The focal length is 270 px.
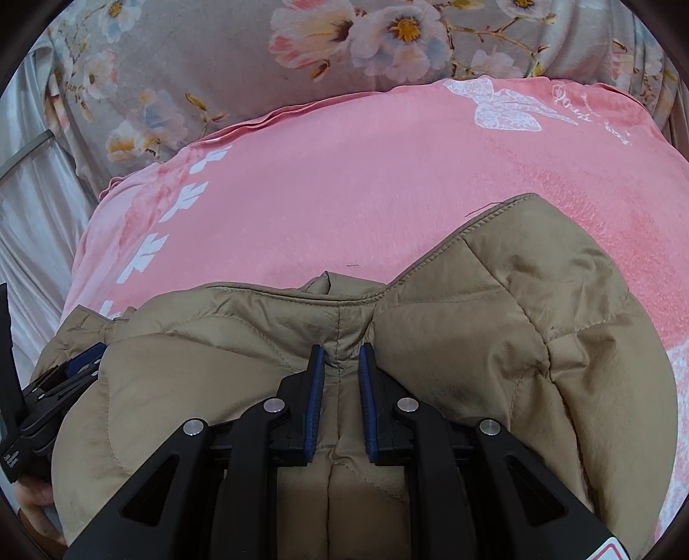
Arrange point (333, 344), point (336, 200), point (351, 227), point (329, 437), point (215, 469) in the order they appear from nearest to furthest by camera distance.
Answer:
point (215, 469) → point (329, 437) → point (333, 344) → point (351, 227) → point (336, 200)

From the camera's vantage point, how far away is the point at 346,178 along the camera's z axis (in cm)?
26.7

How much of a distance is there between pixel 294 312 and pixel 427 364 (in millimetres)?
65

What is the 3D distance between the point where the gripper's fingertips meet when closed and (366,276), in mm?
65

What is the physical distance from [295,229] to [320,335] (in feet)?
0.465

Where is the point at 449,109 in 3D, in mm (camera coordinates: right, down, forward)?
(164, -285, 330)

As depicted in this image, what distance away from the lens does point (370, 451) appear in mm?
63

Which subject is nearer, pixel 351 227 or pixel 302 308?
pixel 302 308

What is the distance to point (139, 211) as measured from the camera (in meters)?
0.422

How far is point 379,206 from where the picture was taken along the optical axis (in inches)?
8.57

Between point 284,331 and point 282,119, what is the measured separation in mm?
544

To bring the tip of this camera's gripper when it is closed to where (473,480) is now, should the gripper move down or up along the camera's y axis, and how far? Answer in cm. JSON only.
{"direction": "down", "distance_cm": 1.7}

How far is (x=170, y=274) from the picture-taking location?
0.269 m

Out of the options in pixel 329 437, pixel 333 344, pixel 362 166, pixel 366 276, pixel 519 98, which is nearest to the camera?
pixel 329 437

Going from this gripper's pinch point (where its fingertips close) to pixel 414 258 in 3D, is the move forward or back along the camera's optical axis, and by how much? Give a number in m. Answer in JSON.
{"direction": "forward", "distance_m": 0.041}

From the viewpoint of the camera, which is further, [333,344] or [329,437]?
[333,344]

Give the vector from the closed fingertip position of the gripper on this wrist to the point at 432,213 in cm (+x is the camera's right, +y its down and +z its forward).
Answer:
(6.5, -9.5, 6.4)

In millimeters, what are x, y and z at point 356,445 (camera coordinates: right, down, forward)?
(4, 58, 87)

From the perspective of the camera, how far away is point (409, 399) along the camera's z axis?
77 mm

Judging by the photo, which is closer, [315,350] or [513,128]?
[315,350]

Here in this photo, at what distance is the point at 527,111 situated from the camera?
28.3 centimetres

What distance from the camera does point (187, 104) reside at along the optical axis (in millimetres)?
422

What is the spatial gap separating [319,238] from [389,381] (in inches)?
5.86

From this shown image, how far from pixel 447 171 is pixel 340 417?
0.230 metres

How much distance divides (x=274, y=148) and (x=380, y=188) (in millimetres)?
272

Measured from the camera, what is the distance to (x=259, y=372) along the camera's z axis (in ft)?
0.376

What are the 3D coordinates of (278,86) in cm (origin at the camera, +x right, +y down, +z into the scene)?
(-13.9, -41.8, 42.2)
